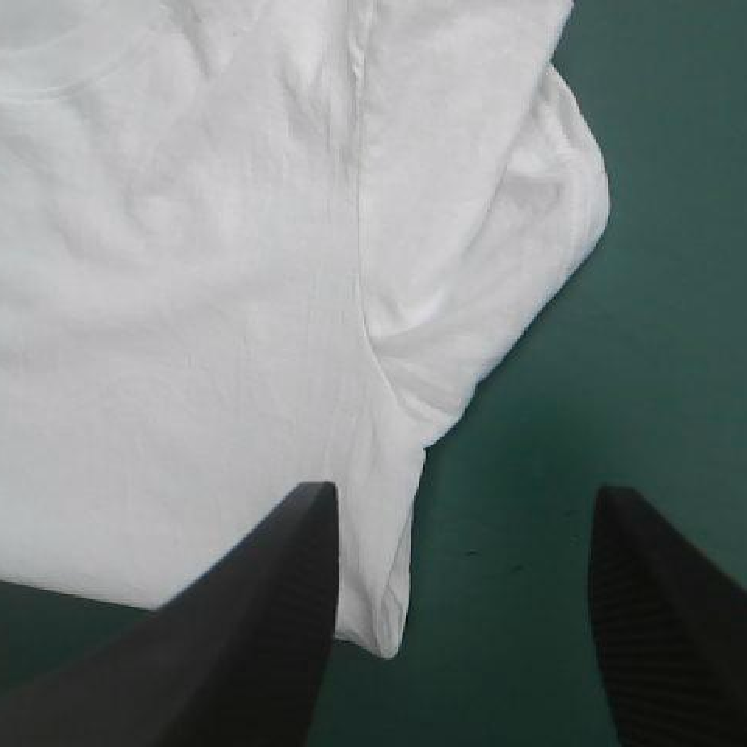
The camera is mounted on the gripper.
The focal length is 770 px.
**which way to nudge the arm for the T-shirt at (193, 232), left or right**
left

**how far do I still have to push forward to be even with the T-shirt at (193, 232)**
~22.2cm

